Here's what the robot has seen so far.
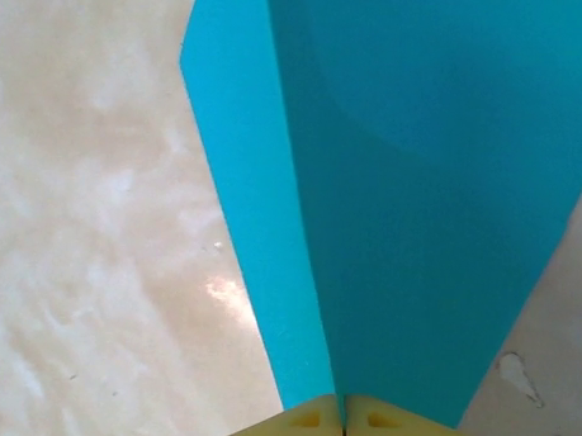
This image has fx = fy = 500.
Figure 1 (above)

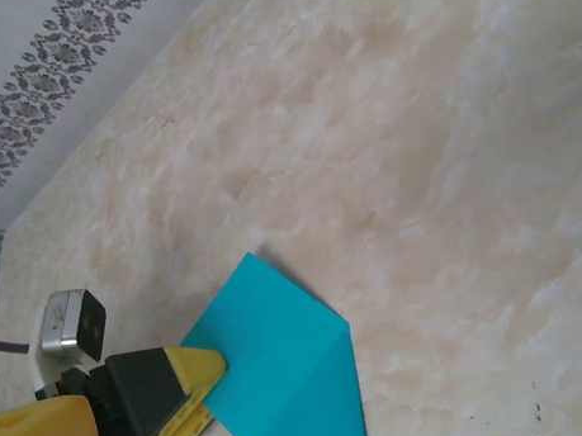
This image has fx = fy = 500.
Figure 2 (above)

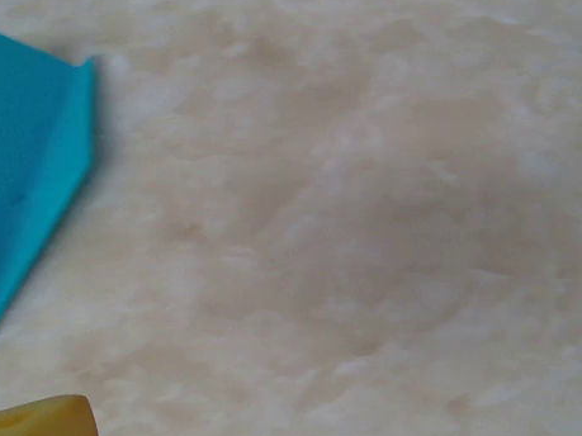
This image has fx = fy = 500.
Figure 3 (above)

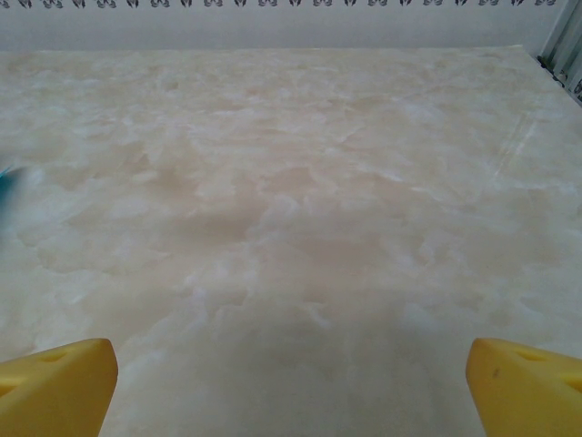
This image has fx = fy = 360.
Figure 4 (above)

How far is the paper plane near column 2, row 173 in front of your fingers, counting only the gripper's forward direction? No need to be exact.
Approximately 0.18 meters
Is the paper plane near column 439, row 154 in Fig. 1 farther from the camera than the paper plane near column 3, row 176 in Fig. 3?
No
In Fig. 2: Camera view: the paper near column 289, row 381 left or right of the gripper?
Left
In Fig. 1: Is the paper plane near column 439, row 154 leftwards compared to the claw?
No
